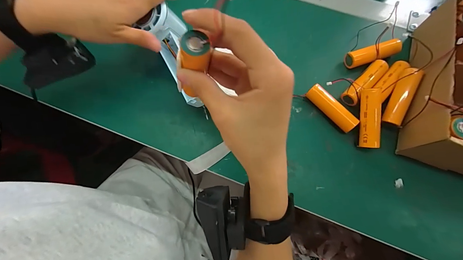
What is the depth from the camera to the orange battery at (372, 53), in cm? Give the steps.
Opposite edges: (344, 62), (402, 44)
True span across the view ≈ 8.5 cm
Span in the image = √((402 − 344)² + (62 − 44)²) = 61 px
Focal length ≈ 210 px
Depth = focal length × true span ÷ span in the image = 210 × 8.5 ÷ 61 = 29.3 cm
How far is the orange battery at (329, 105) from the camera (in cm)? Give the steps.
Opposite edges: (310, 88), (353, 128)
True span across the view ≈ 7.7 cm
Span in the image = √((353 − 310)² + (128 − 88)²) = 59 px
Depth = focal length × true span ÷ span in the image = 210 × 7.7 ÷ 59 = 27.4 cm
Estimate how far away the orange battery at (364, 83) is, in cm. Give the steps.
Opposite edges: (385, 61), (346, 103)
True span across the view ≈ 7.7 cm
Span in the image = √((385 − 346)² + (103 − 61)²) = 57 px
Depth = focal length × true span ÷ span in the image = 210 × 7.7 ÷ 57 = 28.4 cm
